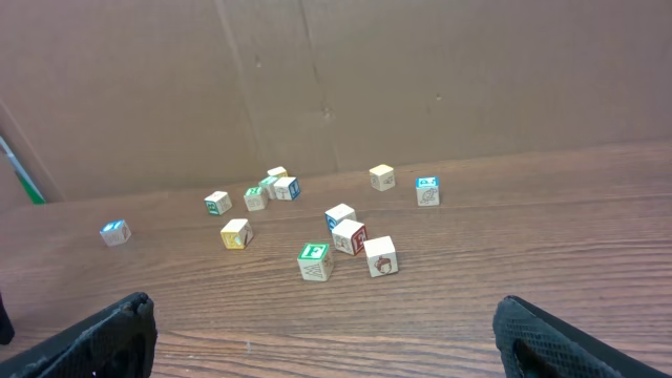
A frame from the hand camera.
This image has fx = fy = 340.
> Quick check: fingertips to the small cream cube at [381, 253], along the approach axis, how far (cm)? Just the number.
23.0
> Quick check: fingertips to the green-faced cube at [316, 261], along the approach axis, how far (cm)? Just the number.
23.7
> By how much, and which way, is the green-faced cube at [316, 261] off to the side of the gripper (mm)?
left by 20
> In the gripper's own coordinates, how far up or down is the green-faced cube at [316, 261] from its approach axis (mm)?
down by 160
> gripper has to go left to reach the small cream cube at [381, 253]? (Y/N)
N
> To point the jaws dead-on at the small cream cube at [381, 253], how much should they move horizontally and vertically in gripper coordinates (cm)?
right by 5.0 and down by 14.3
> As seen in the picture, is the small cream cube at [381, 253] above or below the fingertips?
above
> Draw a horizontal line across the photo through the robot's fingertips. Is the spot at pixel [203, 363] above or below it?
below
